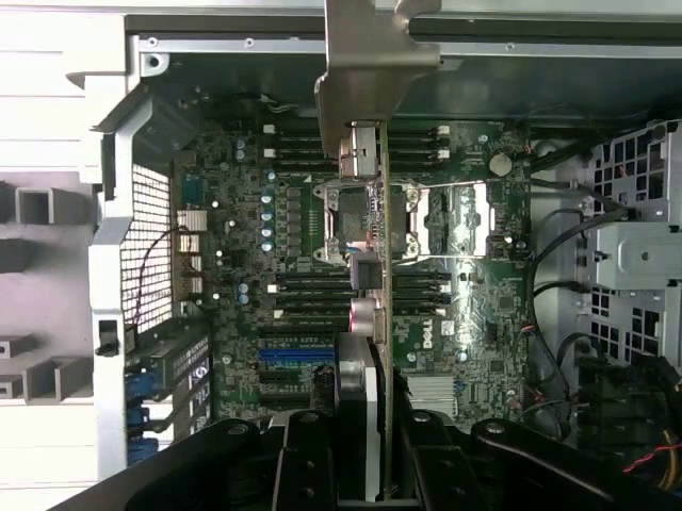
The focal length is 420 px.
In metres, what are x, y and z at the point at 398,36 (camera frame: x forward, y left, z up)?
(0.096, -0.013, 0.051)

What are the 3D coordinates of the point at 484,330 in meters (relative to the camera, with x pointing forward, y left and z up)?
(0.376, -0.129, -0.063)

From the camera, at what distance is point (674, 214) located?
0.979 feet

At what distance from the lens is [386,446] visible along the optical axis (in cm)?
11.5

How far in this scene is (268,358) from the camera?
0.368 m

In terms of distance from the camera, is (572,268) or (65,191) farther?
(572,268)

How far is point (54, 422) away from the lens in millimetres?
388

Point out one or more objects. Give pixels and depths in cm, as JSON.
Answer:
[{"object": "silver processor socket", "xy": [457, 218], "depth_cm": 36.8}]

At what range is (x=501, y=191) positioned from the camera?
370 mm

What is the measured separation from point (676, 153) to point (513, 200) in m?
0.117

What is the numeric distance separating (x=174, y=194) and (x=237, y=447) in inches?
11.14

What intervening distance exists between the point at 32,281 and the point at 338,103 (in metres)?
0.389

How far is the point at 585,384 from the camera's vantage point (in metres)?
0.329

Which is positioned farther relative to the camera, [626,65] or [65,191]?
[65,191]

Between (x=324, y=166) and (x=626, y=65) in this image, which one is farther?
(x=324, y=166)

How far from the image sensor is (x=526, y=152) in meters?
0.362

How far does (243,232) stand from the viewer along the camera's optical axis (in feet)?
1.204

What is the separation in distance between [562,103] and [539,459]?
1.026 feet
